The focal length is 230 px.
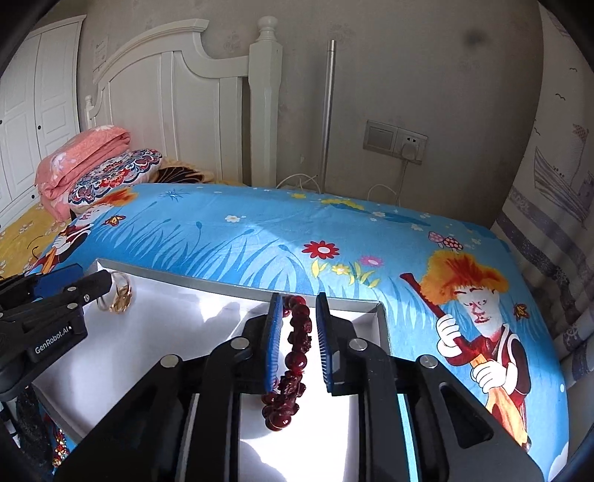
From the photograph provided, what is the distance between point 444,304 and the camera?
0.202 m

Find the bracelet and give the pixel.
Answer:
(293,356)

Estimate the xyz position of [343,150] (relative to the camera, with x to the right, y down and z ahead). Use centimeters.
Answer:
(12.8, -27.4, 61.6)

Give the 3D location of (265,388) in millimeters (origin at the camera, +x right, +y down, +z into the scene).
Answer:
(-10, 43, 58)

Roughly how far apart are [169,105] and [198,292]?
0.867 meters

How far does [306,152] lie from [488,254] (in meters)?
0.562

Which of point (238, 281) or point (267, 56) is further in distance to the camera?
point (267, 56)

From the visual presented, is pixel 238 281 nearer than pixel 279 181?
Yes

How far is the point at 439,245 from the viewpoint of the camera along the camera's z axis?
11.10 inches

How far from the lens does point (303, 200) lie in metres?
0.341

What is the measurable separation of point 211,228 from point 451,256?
0.325 metres

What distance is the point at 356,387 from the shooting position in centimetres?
5.9

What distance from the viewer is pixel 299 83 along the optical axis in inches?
21.29

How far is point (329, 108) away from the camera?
486 millimetres

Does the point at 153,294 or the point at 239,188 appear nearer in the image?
the point at 153,294

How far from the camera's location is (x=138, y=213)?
0.972ft

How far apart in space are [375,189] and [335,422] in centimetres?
63.4

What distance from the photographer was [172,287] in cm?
18.1
